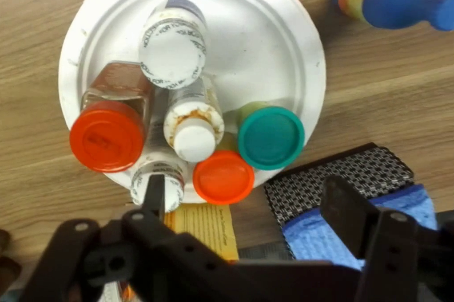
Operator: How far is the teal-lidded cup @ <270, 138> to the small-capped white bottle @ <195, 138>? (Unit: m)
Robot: ~0.077 m
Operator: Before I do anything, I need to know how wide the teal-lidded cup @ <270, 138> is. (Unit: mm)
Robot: ~50 mm
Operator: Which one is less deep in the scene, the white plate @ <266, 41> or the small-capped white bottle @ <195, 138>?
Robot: the small-capped white bottle
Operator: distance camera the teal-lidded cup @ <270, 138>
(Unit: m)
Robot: ~0.252 m
